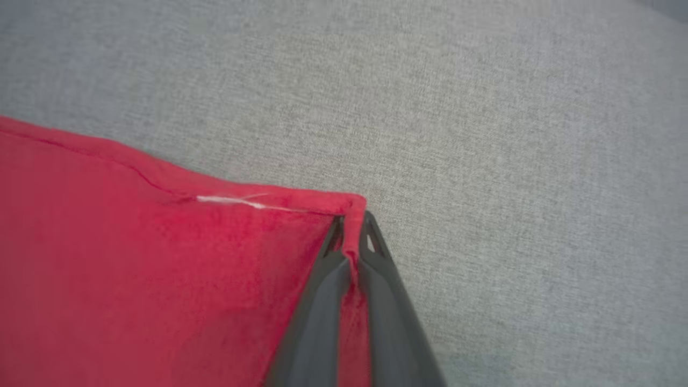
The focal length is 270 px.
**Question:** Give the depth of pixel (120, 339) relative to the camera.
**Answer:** 11 centimeters.

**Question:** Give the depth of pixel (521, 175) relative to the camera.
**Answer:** 14 centimeters.

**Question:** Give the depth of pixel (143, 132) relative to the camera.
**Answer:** 13 centimeters.

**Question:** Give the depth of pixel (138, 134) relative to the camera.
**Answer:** 13 centimeters.

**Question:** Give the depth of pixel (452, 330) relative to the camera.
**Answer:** 12 centimeters.

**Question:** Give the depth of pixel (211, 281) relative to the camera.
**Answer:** 11 centimeters.

